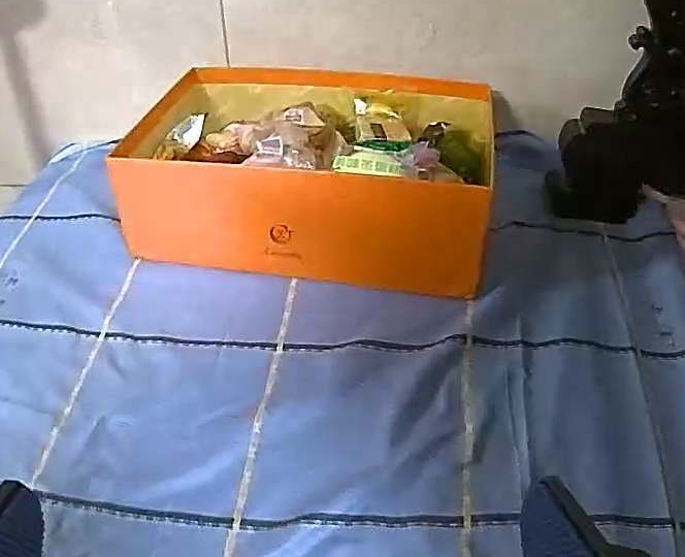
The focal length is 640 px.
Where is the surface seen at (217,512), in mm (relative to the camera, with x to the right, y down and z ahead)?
(-81, 153, 392)

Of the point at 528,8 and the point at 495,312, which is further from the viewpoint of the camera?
the point at 528,8

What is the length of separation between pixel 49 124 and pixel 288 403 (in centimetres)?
57.6

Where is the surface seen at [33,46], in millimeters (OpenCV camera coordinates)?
(-392, -306, 715)

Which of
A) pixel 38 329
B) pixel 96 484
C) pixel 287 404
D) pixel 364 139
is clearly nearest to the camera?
pixel 96 484

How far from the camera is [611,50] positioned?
0.623 m

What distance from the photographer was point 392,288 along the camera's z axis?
21.94 inches

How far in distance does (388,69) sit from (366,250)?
259 millimetres

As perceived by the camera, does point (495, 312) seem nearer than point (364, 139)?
Yes

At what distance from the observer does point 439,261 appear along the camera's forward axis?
20.86 inches

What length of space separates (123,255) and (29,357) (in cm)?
15.0

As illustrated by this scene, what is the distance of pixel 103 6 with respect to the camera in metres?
0.674

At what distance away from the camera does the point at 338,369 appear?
0.489 metres

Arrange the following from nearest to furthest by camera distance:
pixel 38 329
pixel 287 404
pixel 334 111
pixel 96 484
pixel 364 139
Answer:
pixel 96 484 → pixel 287 404 → pixel 38 329 → pixel 364 139 → pixel 334 111

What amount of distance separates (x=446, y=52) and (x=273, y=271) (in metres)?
0.313

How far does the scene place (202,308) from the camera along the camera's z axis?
54.3 centimetres

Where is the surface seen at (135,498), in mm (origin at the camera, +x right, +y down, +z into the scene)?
(-139, 150, 398)

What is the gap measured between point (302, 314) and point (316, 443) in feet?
0.435

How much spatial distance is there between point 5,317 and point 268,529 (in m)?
0.335

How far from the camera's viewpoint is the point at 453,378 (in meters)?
0.481

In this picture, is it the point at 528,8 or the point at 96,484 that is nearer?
the point at 96,484

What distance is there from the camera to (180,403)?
463 millimetres

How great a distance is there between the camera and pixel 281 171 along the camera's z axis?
0.500 meters
